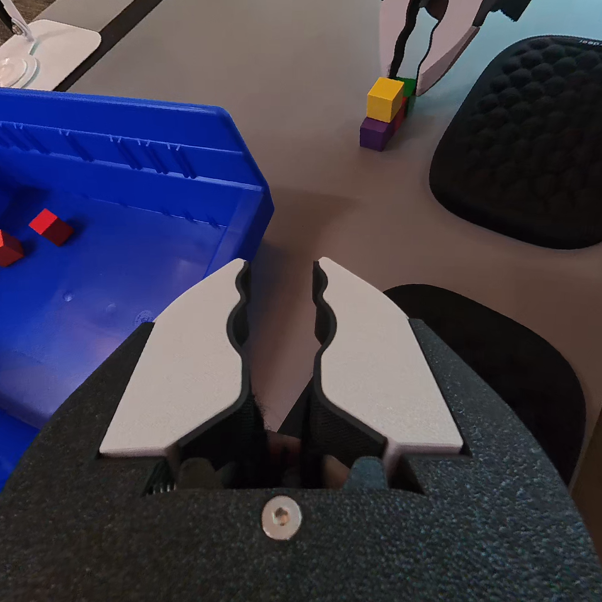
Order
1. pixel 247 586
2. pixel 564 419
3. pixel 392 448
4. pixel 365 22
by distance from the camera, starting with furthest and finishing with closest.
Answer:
pixel 365 22 → pixel 564 419 → pixel 392 448 → pixel 247 586

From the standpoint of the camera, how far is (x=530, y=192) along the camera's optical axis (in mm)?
222

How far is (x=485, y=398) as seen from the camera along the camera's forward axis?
0.247 ft

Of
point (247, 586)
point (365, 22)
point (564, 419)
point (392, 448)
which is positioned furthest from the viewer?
point (365, 22)

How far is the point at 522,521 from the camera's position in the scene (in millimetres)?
56

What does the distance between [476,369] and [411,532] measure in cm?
16.0

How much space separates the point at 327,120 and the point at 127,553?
319 millimetres

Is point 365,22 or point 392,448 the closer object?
point 392,448

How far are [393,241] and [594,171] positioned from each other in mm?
128

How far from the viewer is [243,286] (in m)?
0.114

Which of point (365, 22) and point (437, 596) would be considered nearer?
point (437, 596)

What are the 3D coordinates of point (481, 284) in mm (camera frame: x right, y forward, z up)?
(115, 222, 12)

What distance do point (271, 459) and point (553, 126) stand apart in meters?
0.285

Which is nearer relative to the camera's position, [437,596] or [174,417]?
[437,596]

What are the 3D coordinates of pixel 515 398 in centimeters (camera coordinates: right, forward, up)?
(10.9, 18.3, -4.9)

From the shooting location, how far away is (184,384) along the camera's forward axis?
7.5 centimetres

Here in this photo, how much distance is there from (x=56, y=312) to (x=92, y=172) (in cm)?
11.6

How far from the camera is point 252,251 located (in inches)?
8.62

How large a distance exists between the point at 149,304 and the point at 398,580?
0.794 feet

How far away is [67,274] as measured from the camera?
26.9cm

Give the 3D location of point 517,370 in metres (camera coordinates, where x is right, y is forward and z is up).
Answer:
(0.114, 0.189, -0.036)

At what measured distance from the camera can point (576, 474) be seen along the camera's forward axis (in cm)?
17.9

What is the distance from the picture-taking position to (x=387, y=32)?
248 mm
